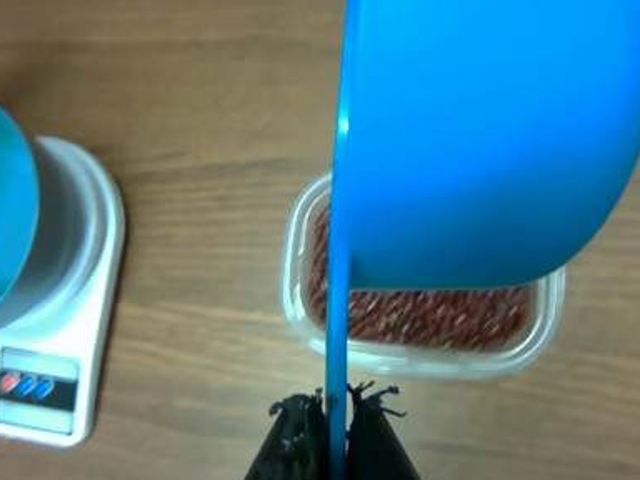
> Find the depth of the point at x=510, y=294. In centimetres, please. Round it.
About 32 centimetres
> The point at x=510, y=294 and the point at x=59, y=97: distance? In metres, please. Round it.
About 0.40 metres
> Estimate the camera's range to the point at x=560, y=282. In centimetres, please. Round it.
About 30 centimetres
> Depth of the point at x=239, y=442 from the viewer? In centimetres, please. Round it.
About 39 centimetres
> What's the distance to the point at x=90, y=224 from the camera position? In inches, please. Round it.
About 16 inches
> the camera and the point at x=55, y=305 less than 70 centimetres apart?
Yes
